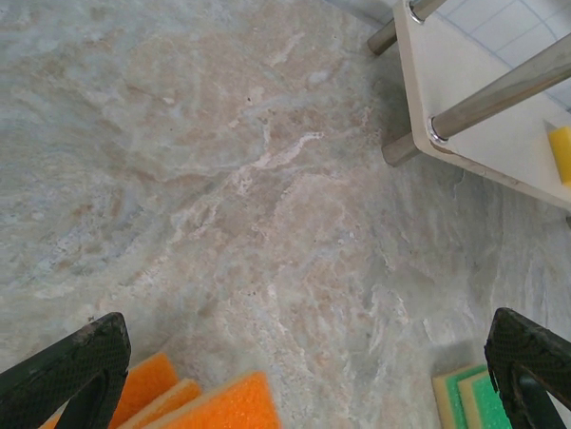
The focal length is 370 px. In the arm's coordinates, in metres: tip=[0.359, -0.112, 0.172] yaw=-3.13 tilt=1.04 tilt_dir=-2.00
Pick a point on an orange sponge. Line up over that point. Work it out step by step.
Orange sponge: at (241, 404)
Going straight down, the gripper lands at: (146, 351)
Gap right in the image ≈ 0.033 m
Gap up in the image ≈ -0.025 m
Image right, in the arm's axes = (cos(yaw), sin(yaw)) = (cos(-3.13), sin(-3.13)) = (-1.000, -0.012)
Image up, in the arm's axes = (-sin(yaw), cos(yaw)) = (0.012, -1.000)
Move = gap right * image right + gap up * image up = 0.033 * (-1.000, -0.012) + (-0.025) * (0.012, -1.000) = (-0.033, 0.025) m
New position = tip + move = (0.359, -0.112) + (-0.033, 0.025) = (0.326, -0.087) m
Distance to move = sqrt((-0.033)^2 + 0.025^2) = 0.041 m
Lined up before the move (within 0.02 m)? 0.041 >= 0.02, so no
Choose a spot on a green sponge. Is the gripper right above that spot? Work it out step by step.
Green sponge: at (450, 409)
Going straight down, the gripper lands at: (146, 351)
Gap right in the image ≈ 0.260 m
Gap up in the image ≈ -0.045 m
Image right, in the arm's axes = (cos(yaw), sin(yaw)) = (cos(-3.13), sin(-3.13)) = (-1.000, -0.012)
Image up, in the arm's axes = (-sin(yaw), cos(yaw)) = (0.012, -1.000)
Move = gap right * image right + gap up * image up = 0.260 * (-1.000, -0.012) + (-0.045) * (0.012, -1.000) = (-0.261, 0.042) m
New position = tip + move = (0.359, -0.112) + (-0.261, 0.042) = (0.098, -0.070) m
Distance to move = sqrt((-0.261)^2 + 0.042^2) = 0.264 m
Lined up (within 0.02 m)? 0.264 >= 0.02, so no
